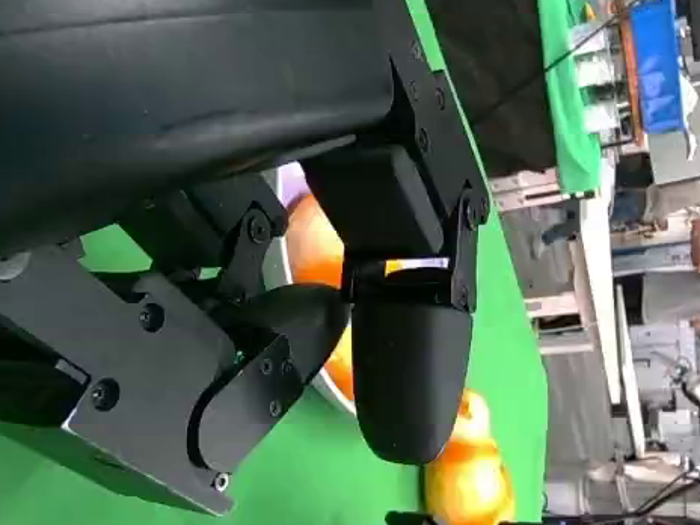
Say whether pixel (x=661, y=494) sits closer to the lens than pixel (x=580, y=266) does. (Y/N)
N.
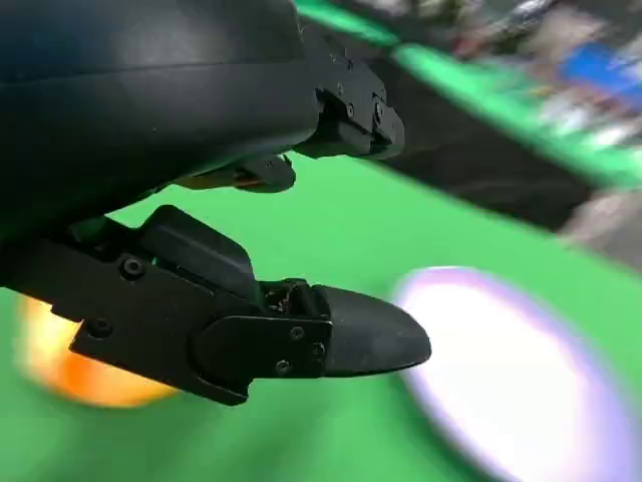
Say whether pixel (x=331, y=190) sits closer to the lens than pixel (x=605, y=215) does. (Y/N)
Y.
